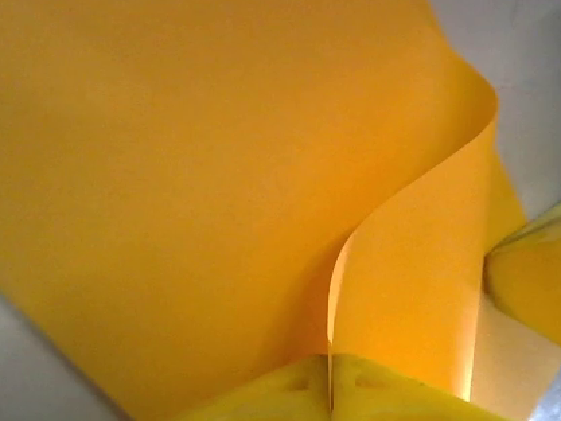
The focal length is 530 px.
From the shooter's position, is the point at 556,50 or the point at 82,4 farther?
the point at 556,50

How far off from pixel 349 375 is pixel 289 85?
53mm

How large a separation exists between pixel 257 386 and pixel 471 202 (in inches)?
2.70

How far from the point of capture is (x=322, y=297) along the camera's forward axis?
0.342 feet

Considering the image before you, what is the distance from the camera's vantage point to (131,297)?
88 millimetres

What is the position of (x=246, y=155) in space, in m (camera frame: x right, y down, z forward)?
(-0.006, -0.010, 0.096)

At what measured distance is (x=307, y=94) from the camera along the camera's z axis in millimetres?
101

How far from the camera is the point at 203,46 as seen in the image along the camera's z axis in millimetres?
90

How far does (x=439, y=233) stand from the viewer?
114 mm

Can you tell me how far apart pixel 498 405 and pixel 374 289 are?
0.062m

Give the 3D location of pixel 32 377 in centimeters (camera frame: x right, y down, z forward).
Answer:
(-3.6, 2.4, 8.2)

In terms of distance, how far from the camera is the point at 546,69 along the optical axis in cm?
14.0

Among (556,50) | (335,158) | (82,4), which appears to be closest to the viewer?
(82,4)

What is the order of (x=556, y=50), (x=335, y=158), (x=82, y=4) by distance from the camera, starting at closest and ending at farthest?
(x=82, y=4) < (x=335, y=158) < (x=556, y=50)

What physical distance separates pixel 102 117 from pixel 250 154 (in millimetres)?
26

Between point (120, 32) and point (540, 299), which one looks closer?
point (120, 32)

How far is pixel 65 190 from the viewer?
0.081 metres

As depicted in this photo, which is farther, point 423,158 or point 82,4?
point 423,158

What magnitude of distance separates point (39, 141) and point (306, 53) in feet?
0.162

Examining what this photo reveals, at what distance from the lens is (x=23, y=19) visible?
7.6 centimetres

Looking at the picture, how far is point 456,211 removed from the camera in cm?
11.7

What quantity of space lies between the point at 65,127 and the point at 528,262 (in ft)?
0.334

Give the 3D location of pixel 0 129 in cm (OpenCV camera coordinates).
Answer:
(-3.9, -1.1, 7.6)
